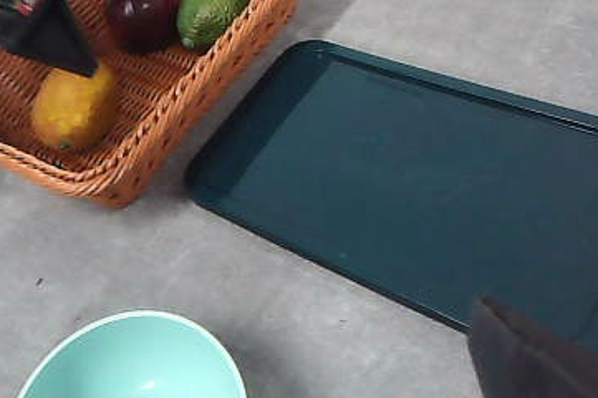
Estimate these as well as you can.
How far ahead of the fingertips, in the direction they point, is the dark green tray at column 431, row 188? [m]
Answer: Roughly 0.305 m
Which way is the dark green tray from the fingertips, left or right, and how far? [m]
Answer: Right: 0.143 m
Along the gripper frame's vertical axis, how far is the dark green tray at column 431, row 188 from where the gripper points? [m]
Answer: Down: 0.116 m
